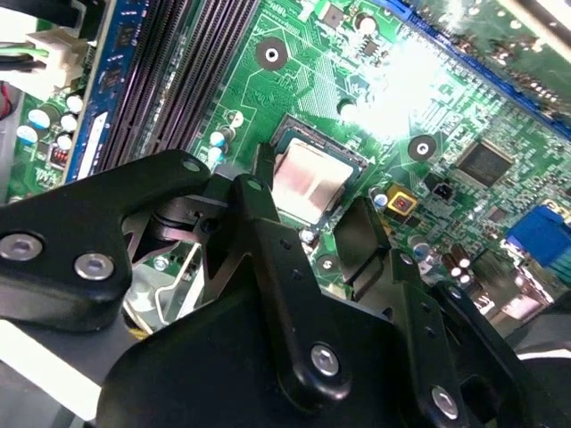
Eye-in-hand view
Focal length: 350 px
**From where this photo was taken, how far away is the surface at (274, 226)?
A. 3 cm B. 6 cm C. 2 cm D. 9 cm**
D

**checking depth order, the surface at (491, 96) or the surface at (356, 306) nearer the camera?
A. the surface at (356, 306) B. the surface at (491, 96)**
A

**Would you say the surface at (292, 209) lies more than 8.3 cm from where the camera is?
A. Yes B. No**
A

**What's the depth to the surface at (501, 295)?
A. 16 cm B. 36 cm C. 24 cm D. 55 cm**
A

**How far from the camera would you say the surface at (364, 78) is?
A. 136 cm B. 14 cm C. 30 cm D. 63 cm**
B

